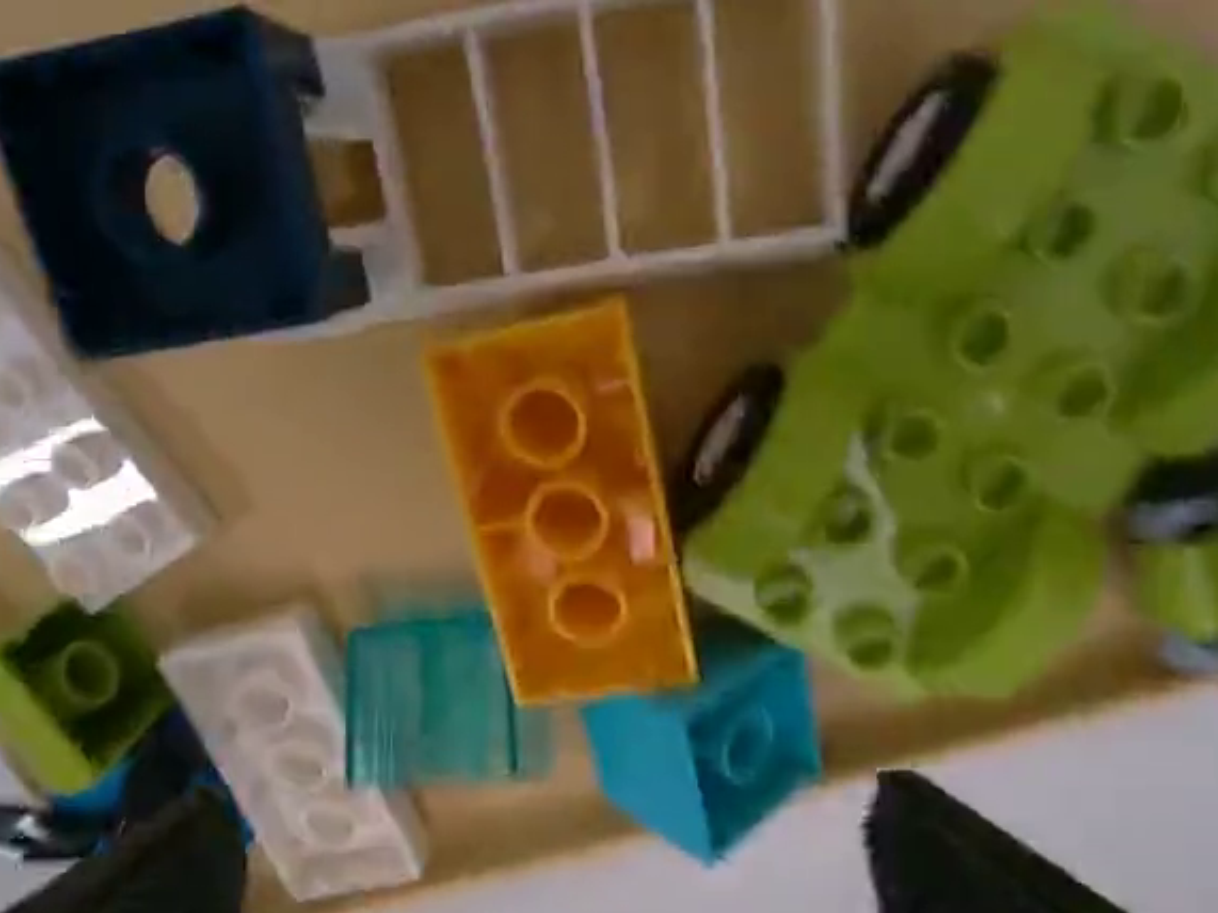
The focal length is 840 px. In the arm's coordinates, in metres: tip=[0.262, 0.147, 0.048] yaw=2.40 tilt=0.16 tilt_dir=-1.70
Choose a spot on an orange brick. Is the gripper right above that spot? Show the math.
Orange brick: pixel (568, 513)
Where the gripper would land: (583, 632)
Gap right in the image ≈ -0.003 m
Gap up in the image ≈ 0.021 m
Image right, in the arm's axes = (cos(yaw), sin(yaw)) = (cos(2.40), sin(2.40)) = (-0.737, 0.675)
Image up, in the arm's axes = (-sin(yaw), cos(yaw)) = (-0.675, -0.737)
Move = gap right × image right + gap up × image up = -0.003 × (-0.737, 0.675) + 0.021 × (-0.675, -0.737) = (-0.012, -0.018) m
New position = tip + move = (0.262, 0.147) + (-0.012, -0.018) = (0.250, 0.129) m
Distance to move = √((-0.012)² + (-0.018)²) = 0.022 m
Lined up (within 0.02 m)? 0.022 ≥ 0.02, so no
